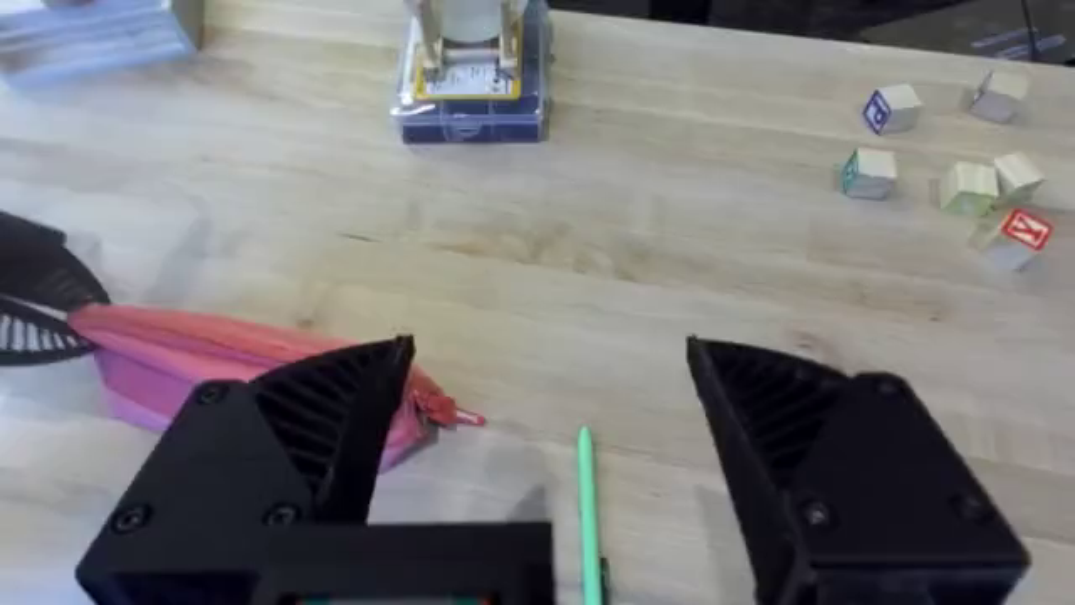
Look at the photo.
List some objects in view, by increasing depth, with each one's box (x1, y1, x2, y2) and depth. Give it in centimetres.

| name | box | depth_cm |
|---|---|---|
| green pen | [578, 427, 608, 605] | 37.6 |
| pink zipper pouch | [67, 304, 484, 471] | 37.7 |
| wooden letter block | [971, 208, 1053, 271] | 46.5 |
| wooden letter block | [939, 161, 999, 217] | 48.7 |
| wooden letter block | [994, 153, 1045, 203] | 48.9 |
| wooden letter block | [842, 148, 897, 200] | 49.4 |
| wooden letter block | [863, 84, 922, 134] | 52.9 |
| dark blue box | [391, 0, 551, 145] | 53.3 |
| wooden letter block | [969, 72, 1030, 123] | 54.1 |

